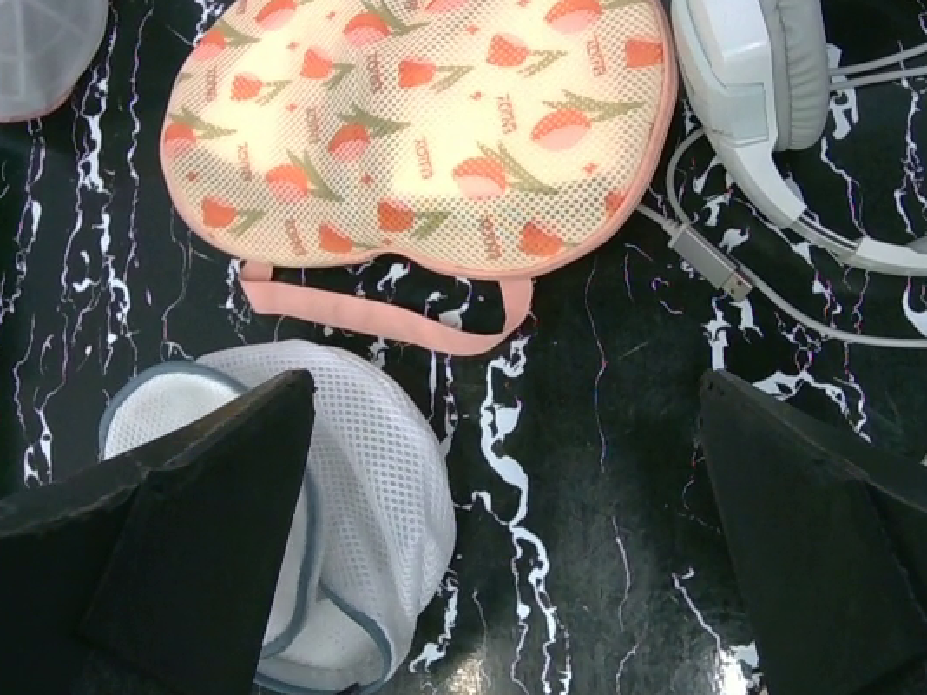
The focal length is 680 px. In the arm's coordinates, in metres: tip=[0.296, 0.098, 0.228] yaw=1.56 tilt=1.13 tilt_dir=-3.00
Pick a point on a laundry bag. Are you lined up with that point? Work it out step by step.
Laundry bag: pixel (372, 536)
Going straight down, the gripper lands at: (637, 427)
Error right in the picture ≈ -0.120 m
Error up in the picture ≈ -0.050 m
Picture right, in the arm's axes = (cos(yaw), sin(yaw)) = (cos(1.56), sin(1.56)) = (0.011, 1.000)
Picture up, in the arm's axes = (-sin(yaw), cos(yaw)) = (-1.000, 0.011)
Move = error right × picture right + error up × picture up = -0.120 × (0.011, 1.000) + (-0.050) × (-1.000, 0.011) = (0.049, -0.121) m
New position = tip + move = (0.296, 0.098) + (0.049, -0.121) = (0.345, -0.023) m
Distance to move = √(0.049² + (-0.121)²) = 0.131 m
Lined up (within 0.02 m)? 0.131 ≥ 0.02, so no
